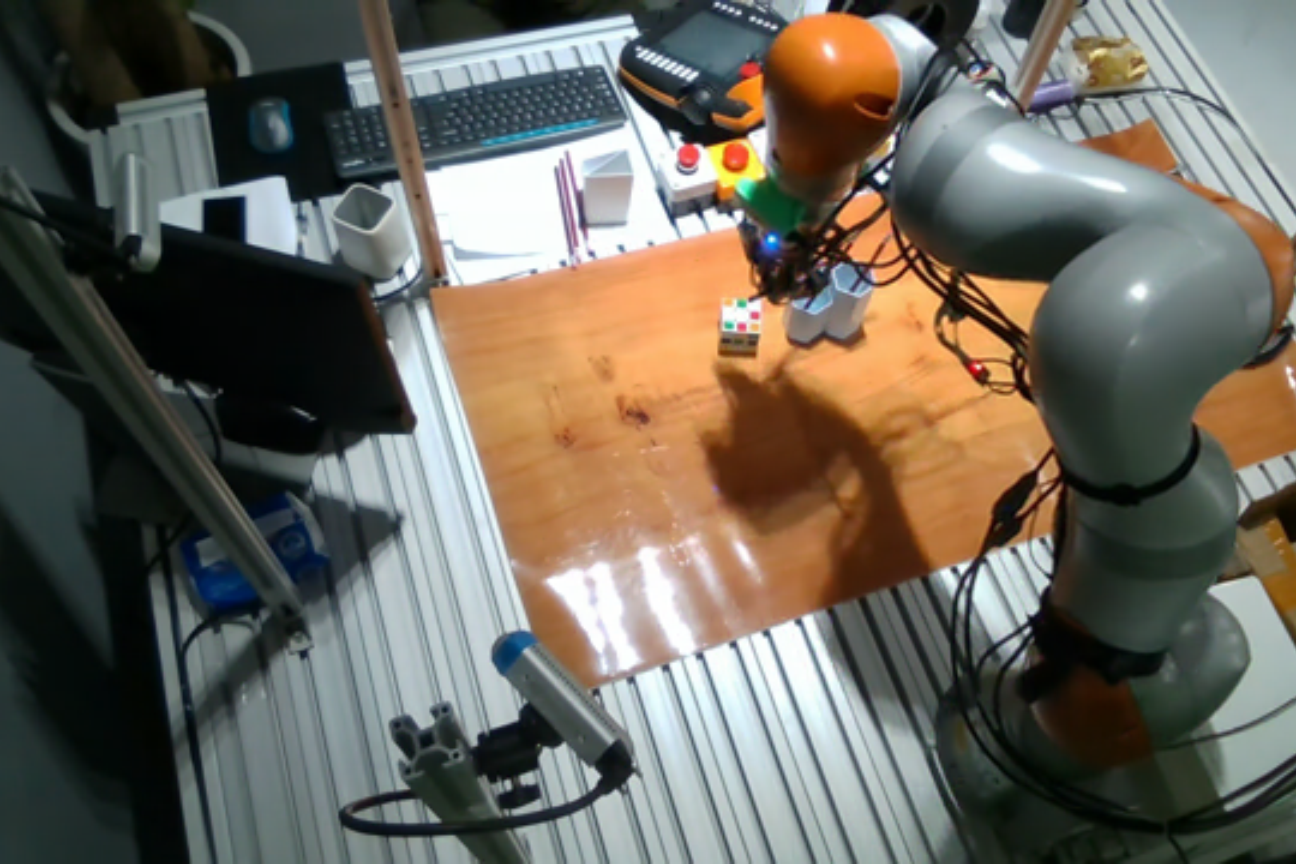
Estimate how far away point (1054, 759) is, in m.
0.982
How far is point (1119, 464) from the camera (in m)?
0.804
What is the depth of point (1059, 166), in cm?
85.3
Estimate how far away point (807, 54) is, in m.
0.964
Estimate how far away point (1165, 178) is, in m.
0.843
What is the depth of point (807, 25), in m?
0.975
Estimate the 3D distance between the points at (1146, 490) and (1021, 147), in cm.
28.5
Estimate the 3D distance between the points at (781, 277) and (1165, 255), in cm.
59.4
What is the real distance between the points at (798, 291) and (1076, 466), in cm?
53.3
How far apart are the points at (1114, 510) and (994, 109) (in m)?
0.341
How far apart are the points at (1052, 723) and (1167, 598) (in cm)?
16.2
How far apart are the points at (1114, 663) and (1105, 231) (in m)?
0.360
